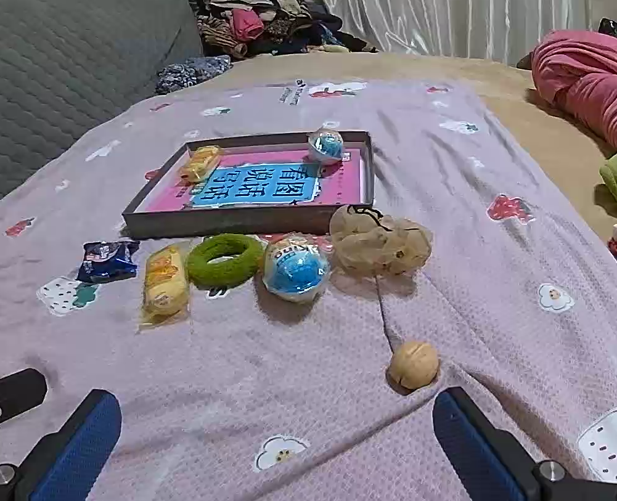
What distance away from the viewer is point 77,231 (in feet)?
1.512

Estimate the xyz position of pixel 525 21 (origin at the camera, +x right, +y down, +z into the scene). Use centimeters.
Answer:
(165.0, -174.7, 211.2)

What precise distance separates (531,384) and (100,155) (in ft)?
2.681

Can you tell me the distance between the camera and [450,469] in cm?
18.6

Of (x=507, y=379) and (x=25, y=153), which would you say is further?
(x=25, y=153)

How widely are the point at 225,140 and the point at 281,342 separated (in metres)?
0.430

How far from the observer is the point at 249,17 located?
166.9 centimetres

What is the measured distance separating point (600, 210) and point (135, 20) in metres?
1.560

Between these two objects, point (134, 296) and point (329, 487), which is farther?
point (134, 296)

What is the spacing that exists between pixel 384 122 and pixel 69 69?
0.919 m

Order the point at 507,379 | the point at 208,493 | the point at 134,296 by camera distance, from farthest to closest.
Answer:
the point at 134,296 > the point at 507,379 > the point at 208,493

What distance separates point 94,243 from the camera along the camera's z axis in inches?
15.73

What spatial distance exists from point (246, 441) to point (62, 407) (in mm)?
152

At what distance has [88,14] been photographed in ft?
3.051

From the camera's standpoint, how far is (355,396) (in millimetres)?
235

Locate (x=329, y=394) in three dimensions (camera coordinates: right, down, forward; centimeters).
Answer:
(1.5, 9.4, 23.7)

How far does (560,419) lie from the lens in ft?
0.613

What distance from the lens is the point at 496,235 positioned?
0.363m

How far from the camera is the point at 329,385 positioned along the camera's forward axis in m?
0.243

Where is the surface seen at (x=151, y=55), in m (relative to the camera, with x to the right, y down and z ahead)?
(-0.601, -0.794, 1.273)

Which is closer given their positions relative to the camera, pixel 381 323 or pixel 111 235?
pixel 381 323

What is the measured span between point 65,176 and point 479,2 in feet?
9.147

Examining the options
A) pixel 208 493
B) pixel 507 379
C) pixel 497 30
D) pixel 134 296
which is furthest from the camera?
pixel 497 30
